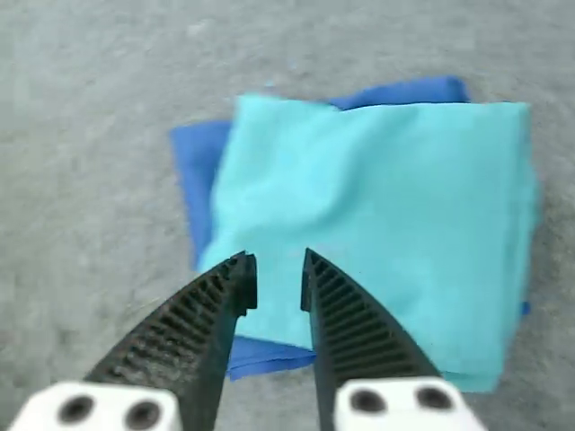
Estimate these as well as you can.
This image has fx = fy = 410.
Work out how far pixel (128, 203) is from the camera's viewpoint. Use mm. Roughly is fine. Spell it out.
=> two hundred eighty-nine millimetres
Work out how far pixel (469, 152) is from the camera's viewpoint. Use mm. Roughly is fine. Spell it out.
=> two hundred eight millimetres
Work out how far pixel (399, 38) is from the camera's viewpoint. Use mm. Roughly is fine. Spell it out.
=> two hundred seventy-four millimetres
Work out how far pixel (361, 241) is from the camera's viewpoint. Use mm. Roughly is fine. Spell it out.
=> two hundred eleven millimetres
